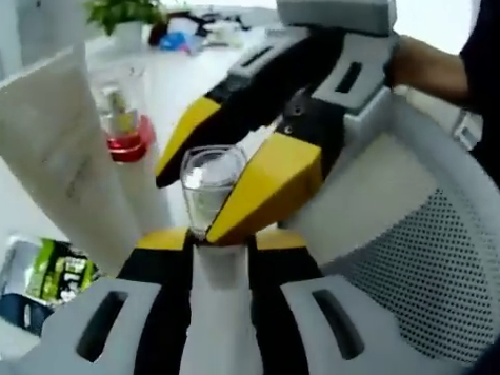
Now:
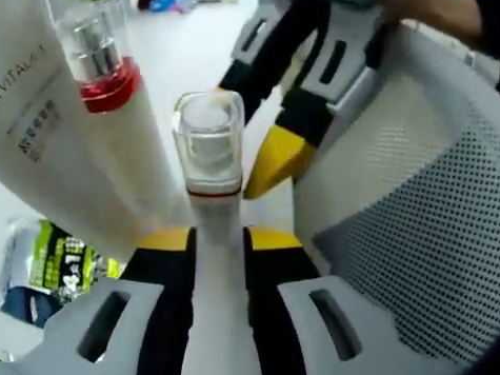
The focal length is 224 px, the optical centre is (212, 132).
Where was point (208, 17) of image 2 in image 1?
[215, 60]
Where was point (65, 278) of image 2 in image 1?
[63, 293]
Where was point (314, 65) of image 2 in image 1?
moved
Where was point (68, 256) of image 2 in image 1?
[68, 274]
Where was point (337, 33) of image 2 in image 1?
moved
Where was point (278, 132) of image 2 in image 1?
moved
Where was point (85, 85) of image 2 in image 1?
[110, 138]
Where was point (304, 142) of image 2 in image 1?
moved
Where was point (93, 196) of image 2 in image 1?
[112, 230]
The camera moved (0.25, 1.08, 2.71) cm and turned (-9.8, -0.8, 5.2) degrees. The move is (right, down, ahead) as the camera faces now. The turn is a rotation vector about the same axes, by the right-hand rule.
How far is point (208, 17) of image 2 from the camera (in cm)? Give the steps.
In image 1: (215, 60)
Lens distortion: too large to triangulate
Depth ≈ 63.0 cm
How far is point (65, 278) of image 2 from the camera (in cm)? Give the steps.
In image 1: (63, 293)
Lens distortion: too large to triangulate
Depth ≈ 12.9 cm
